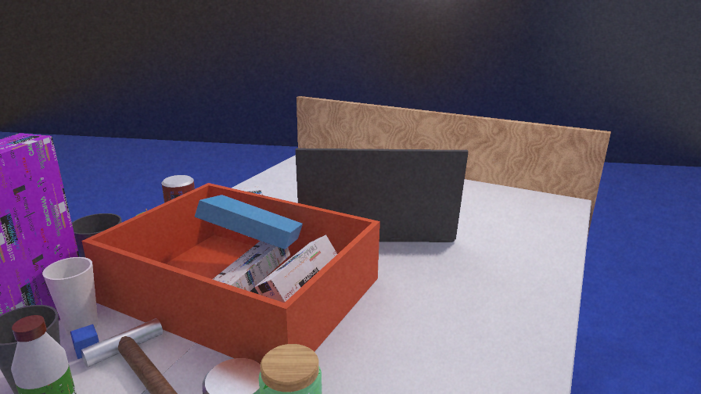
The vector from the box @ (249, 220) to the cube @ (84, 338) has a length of 30 cm.
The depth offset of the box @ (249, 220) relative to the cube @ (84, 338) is 13 cm.
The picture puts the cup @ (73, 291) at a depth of 74 cm.
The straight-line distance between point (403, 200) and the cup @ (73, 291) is 61 cm.
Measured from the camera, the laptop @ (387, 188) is 101 cm away.
